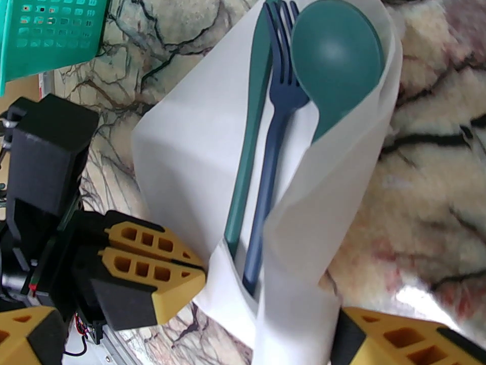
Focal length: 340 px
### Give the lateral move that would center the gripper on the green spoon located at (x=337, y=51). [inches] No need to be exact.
right: 2 inches

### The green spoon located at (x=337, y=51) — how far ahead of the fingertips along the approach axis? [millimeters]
roughly 56 millimeters

